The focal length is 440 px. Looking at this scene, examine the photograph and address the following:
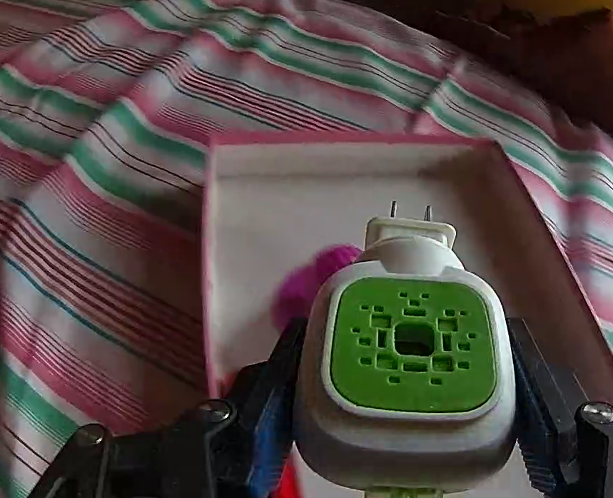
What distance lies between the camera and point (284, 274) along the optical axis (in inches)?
8.90

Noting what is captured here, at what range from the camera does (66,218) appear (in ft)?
0.762

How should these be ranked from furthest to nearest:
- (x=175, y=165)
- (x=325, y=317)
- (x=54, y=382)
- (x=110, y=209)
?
(x=175, y=165), (x=110, y=209), (x=54, y=382), (x=325, y=317)

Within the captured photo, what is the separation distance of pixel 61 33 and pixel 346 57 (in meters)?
0.271

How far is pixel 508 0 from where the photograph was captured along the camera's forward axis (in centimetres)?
72.9

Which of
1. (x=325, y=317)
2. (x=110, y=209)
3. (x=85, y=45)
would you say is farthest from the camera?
(x=85, y=45)

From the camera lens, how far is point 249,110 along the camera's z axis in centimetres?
30.3

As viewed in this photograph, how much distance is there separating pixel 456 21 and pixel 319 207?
0.988 feet

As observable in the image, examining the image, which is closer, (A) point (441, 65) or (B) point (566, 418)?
(B) point (566, 418)

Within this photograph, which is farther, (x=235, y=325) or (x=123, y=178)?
(x=123, y=178)

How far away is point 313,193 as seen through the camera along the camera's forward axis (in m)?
0.259

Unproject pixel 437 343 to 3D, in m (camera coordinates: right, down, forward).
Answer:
(0.027, 0.020, 0.088)

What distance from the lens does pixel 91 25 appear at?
33.5 centimetres

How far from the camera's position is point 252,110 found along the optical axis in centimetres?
30.3

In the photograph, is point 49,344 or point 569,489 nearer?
point 569,489

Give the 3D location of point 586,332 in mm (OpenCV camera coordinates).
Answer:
(144, 48, 194)

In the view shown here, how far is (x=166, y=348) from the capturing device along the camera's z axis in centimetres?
20.1

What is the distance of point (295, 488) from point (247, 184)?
0.168 metres

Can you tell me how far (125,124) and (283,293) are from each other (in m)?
0.164

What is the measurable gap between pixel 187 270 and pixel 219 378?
73 millimetres

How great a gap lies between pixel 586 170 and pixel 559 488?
33.3 centimetres

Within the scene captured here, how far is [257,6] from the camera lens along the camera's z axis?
39.1cm

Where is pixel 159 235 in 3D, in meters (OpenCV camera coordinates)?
(-0.083, -0.006, 0.237)
